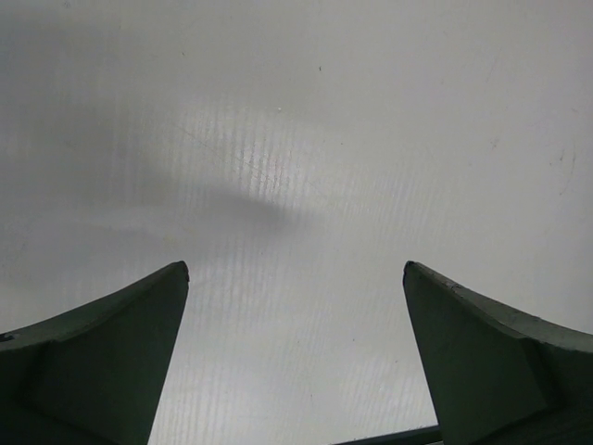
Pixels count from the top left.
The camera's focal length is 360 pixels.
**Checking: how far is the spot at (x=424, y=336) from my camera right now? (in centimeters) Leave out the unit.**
12.6

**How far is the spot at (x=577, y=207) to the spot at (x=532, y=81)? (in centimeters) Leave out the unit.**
12.3

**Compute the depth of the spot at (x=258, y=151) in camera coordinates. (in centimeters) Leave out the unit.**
18.3

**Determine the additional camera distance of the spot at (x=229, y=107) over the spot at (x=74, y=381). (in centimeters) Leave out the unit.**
9.6

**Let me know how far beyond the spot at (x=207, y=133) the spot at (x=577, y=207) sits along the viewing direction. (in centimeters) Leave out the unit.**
12.7

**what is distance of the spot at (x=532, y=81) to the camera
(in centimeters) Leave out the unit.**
24.4

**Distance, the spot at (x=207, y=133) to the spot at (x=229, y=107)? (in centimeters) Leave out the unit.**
1.7

